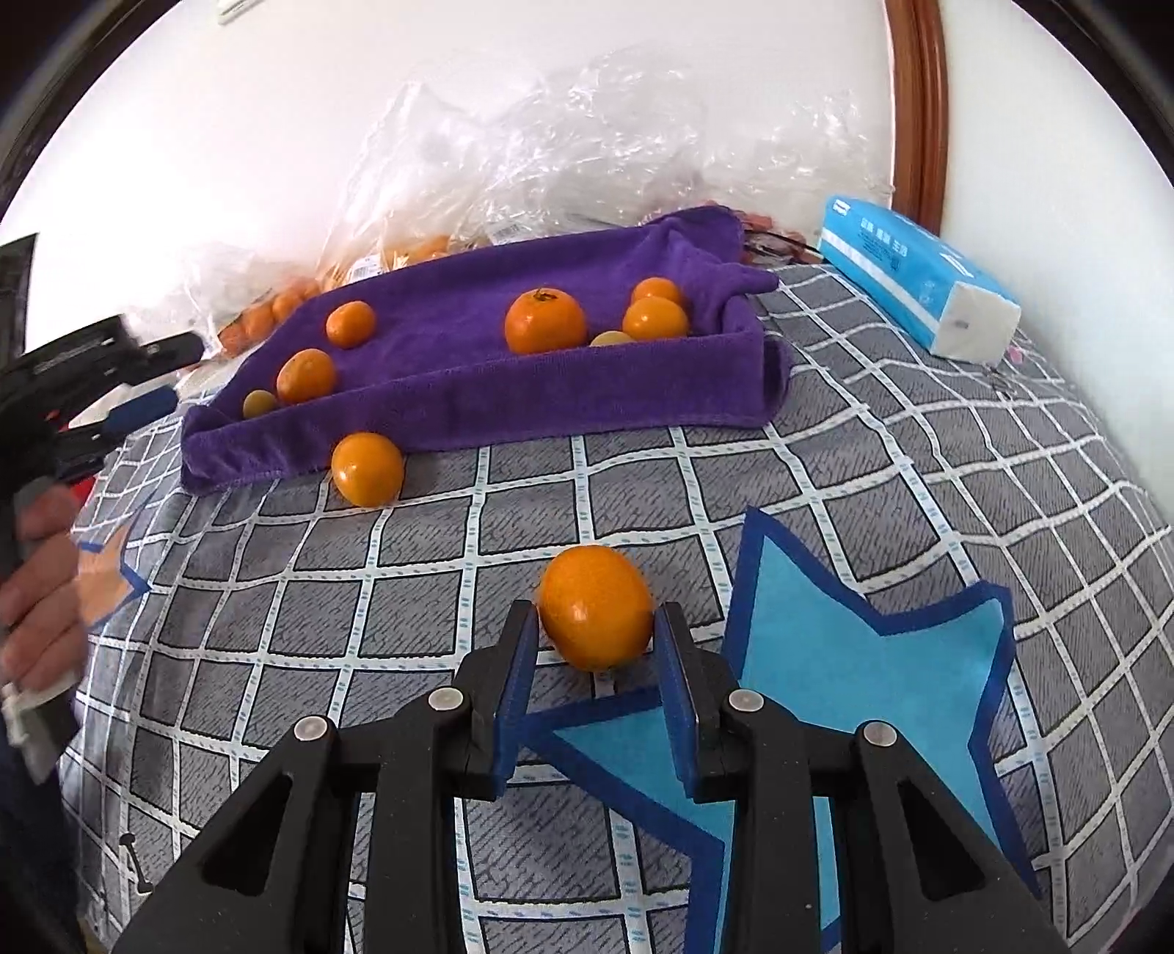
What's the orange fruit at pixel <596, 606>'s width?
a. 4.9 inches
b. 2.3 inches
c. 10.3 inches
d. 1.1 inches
d
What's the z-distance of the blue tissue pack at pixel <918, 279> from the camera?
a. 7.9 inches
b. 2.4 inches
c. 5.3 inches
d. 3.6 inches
a
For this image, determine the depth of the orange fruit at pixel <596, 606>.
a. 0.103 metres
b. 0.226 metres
a
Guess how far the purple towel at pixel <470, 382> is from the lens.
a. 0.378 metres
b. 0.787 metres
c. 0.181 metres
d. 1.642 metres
c
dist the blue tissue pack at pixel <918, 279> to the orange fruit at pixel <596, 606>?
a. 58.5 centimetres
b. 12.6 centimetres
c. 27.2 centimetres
c
